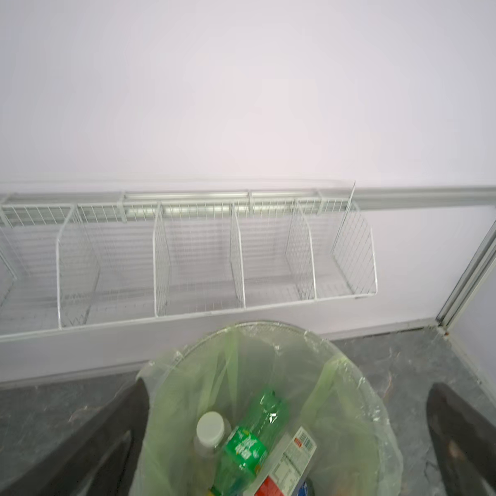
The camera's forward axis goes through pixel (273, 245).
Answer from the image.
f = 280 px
- camera frame (x forward, y left, z up): where is the green bottle relative to the fingertip point, in inches?
= [12.2, 1.4, -8.3]
